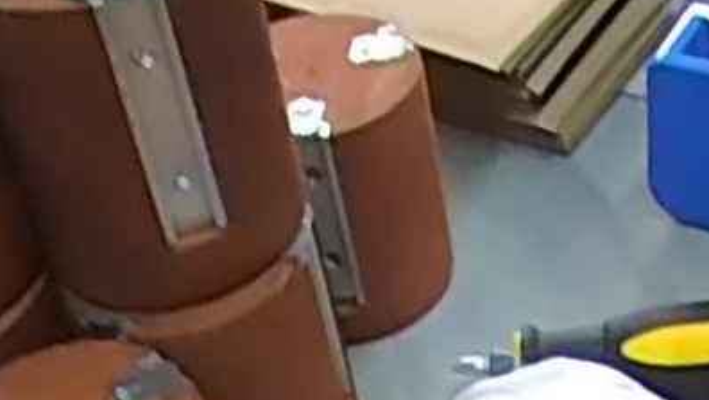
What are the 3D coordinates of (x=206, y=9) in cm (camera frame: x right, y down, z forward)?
(-3.8, -5.0, 36.8)

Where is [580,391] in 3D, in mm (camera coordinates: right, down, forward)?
(74, 63, 451)

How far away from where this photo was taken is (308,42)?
500mm

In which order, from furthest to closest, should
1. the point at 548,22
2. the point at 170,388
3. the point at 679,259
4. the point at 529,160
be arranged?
the point at 548,22, the point at 529,160, the point at 679,259, the point at 170,388

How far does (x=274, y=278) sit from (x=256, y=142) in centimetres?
4.3

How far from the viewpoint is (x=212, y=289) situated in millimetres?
410

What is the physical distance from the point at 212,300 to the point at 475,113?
0.21 meters

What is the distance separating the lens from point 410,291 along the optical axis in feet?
1.72

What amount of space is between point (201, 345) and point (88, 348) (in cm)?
3.2

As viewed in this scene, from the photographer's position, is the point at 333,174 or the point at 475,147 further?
the point at 475,147

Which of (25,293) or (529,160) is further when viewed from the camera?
(529,160)

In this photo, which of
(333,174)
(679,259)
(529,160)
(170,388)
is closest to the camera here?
(170,388)

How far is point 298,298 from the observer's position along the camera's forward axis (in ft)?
1.39

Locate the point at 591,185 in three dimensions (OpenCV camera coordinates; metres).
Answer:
(0.099, -0.006, 0.572)

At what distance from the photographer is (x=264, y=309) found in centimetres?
41.5

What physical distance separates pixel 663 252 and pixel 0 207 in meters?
0.26

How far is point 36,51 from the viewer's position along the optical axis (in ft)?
1.20

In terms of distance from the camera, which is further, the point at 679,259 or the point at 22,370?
the point at 679,259

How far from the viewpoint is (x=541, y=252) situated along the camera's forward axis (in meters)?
0.55

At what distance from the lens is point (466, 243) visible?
55.2 cm

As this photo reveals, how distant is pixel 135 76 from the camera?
1.205 feet

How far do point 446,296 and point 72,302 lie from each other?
0.16 metres

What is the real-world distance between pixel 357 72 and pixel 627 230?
140 millimetres
